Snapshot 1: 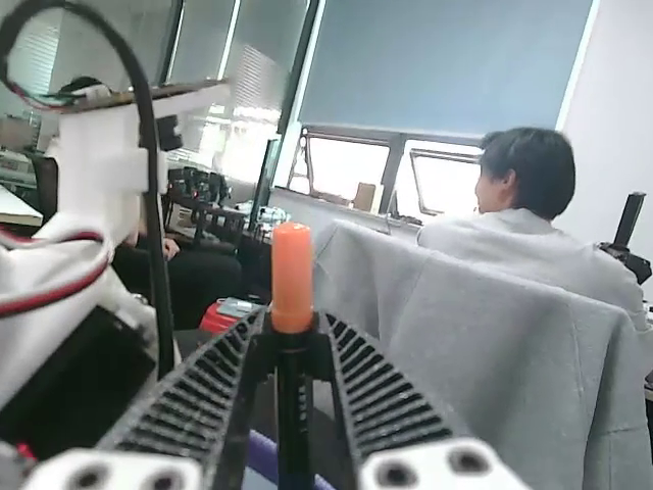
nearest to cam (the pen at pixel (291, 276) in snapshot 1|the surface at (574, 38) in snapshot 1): the pen at pixel (291, 276) in snapshot 1
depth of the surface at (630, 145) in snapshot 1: 1.87m
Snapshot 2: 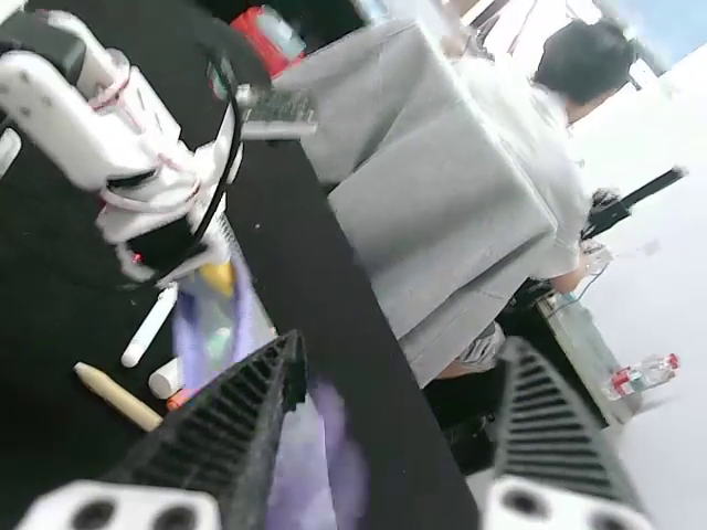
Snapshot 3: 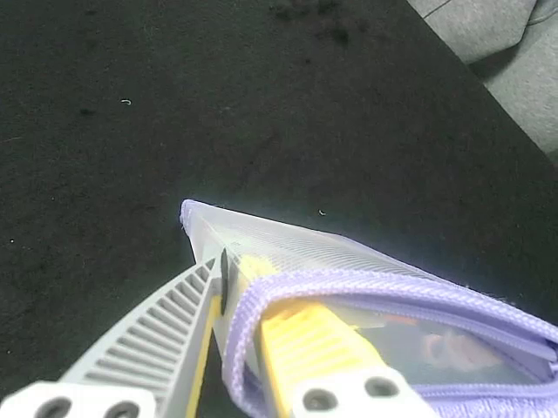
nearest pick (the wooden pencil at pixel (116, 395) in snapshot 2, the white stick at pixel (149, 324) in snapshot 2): the wooden pencil
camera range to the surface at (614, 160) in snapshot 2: 2.15m
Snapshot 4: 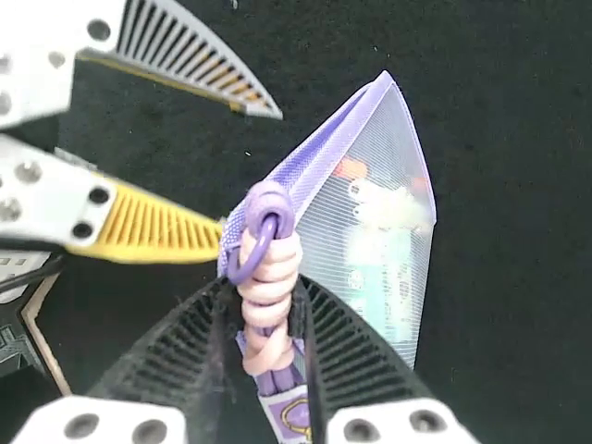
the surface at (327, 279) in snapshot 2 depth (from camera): 0.61m
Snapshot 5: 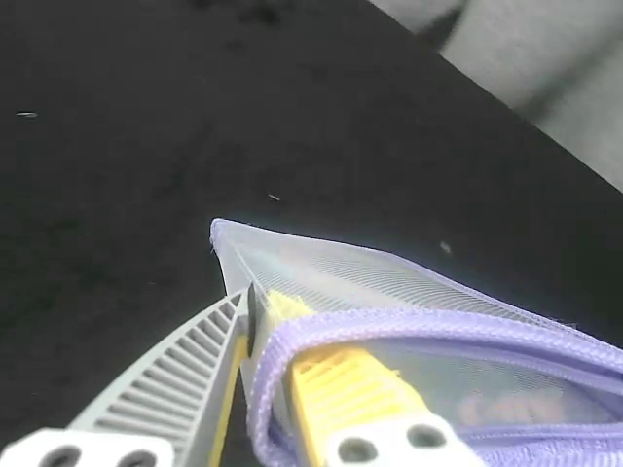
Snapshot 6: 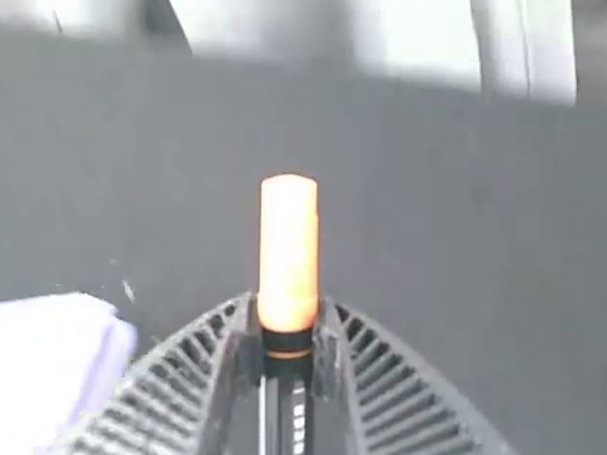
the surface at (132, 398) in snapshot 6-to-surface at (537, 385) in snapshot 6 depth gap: 0.22m
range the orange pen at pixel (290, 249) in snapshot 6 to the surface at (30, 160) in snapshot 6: 0.37m
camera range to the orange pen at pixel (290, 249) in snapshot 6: 0.13m
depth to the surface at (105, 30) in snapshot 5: 0.39m
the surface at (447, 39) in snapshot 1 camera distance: 2.39m
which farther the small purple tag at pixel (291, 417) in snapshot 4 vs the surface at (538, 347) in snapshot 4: the surface at (538, 347) in snapshot 4
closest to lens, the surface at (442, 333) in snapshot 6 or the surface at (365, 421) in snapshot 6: the surface at (365, 421) in snapshot 6
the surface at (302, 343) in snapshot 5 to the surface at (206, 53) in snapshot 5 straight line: 0.36m
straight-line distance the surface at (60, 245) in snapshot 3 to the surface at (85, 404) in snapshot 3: 0.25m
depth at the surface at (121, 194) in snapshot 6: 0.42m
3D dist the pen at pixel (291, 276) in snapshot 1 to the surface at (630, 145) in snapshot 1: 2.18m
